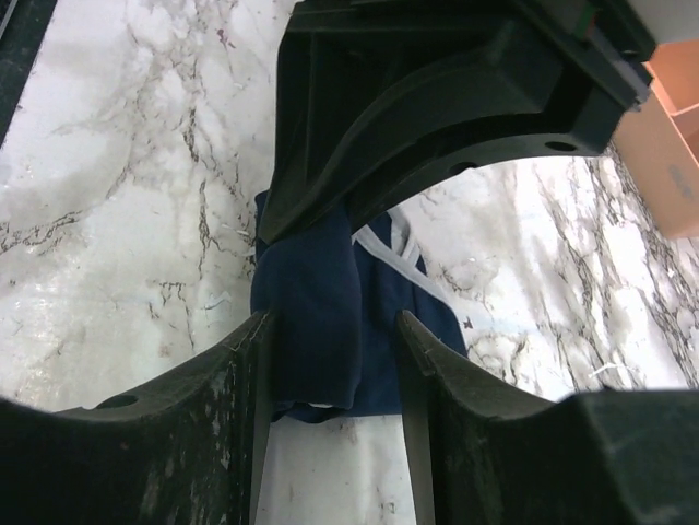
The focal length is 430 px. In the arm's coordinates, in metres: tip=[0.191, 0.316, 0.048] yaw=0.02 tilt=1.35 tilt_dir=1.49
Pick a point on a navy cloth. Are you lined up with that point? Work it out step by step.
Navy cloth: at (335, 295)
Where the gripper would land if lowered straight down: (336, 321)
Offset right in the image ≈ -0.002 m
Offset up in the image ≈ 0.007 m
Image right, in the arm's axes = (cos(yaw), sin(yaw)) = (cos(0.02), sin(0.02)) = (1.000, 0.020)
Image up, in the arm's axes = (-sin(yaw), cos(yaw)) = (-0.020, 1.000)
Move = offset right × image right + offset up × image up = -0.002 × (1.000, 0.020) + 0.007 × (-0.020, 1.000) = (-0.002, 0.007) m
New position = tip + move = (0.191, 0.316) + (-0.002, 0.007) = (0.189, 0.323) m
Length of the move = √((-0.002)² + 0.007²) = 0.007 m
Lined up (within 0.02 m)? 0.007 < 0.02, so yes
